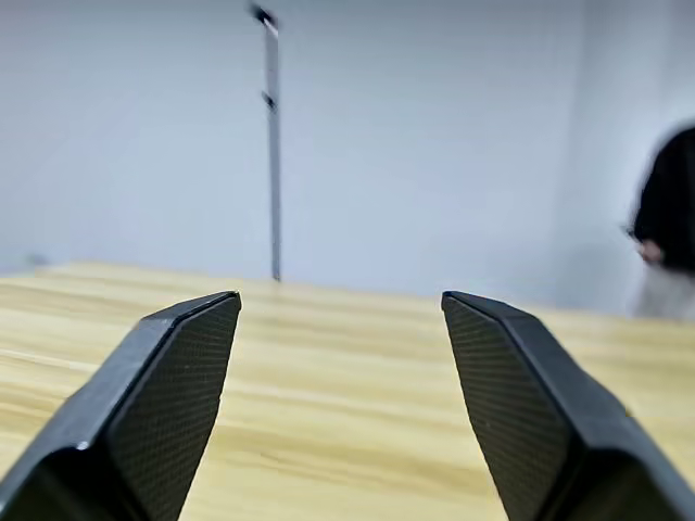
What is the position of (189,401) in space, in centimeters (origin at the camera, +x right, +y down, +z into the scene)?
(-3.4, 2.6, 7.1)

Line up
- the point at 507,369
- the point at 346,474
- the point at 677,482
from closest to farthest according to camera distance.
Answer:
the point at 677,482, the point at 507,369, the point at 346,474

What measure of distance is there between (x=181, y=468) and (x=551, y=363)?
7.5 centimetres

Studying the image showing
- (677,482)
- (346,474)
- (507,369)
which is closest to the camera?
(677,482)

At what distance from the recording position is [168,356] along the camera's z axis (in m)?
0.063

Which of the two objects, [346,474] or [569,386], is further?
[346,474]

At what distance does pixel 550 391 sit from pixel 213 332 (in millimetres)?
73

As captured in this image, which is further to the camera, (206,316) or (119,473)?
(206,316)

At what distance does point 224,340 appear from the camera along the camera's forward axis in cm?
9.2

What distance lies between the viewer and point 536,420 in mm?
57

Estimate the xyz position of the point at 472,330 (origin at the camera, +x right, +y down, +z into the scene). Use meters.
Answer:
(0.031, 0.013, 0.081)

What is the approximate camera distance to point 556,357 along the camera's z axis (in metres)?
0.060

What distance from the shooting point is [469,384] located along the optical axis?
83mm

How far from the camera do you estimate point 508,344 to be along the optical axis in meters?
0.064

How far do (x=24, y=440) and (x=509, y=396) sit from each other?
429 mm

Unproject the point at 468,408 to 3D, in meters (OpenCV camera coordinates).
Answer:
(0.031, 0.033, 0.084)

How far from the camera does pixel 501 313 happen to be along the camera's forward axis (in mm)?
72

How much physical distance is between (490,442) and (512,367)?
0.021m

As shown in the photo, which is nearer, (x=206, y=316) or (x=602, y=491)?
(x=602, y=491)

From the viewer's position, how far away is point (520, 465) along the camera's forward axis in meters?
0.062

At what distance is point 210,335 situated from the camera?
81mm

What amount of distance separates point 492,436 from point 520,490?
1.1 centimetres
